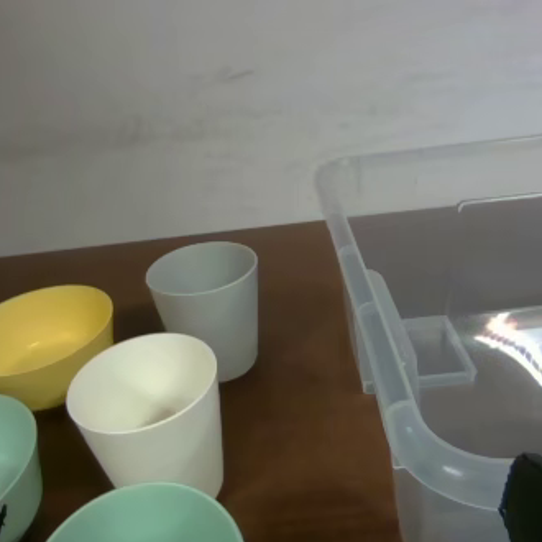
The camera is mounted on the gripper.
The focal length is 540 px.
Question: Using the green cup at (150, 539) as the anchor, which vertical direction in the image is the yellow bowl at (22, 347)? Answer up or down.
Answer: up

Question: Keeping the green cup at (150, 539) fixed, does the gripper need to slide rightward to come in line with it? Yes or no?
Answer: no

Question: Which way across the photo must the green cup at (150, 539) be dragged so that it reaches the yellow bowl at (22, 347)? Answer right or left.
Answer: left

